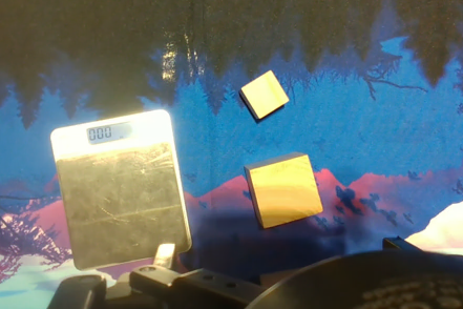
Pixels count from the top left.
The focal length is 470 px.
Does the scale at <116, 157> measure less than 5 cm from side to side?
no
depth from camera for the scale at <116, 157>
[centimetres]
Somewhere near 41.4 cm.
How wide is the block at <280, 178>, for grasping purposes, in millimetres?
Around 51 mm across.
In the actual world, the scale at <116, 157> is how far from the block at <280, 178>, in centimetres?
My estimate is 14.3 cm.
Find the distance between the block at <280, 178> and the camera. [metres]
That's 0.377 m.
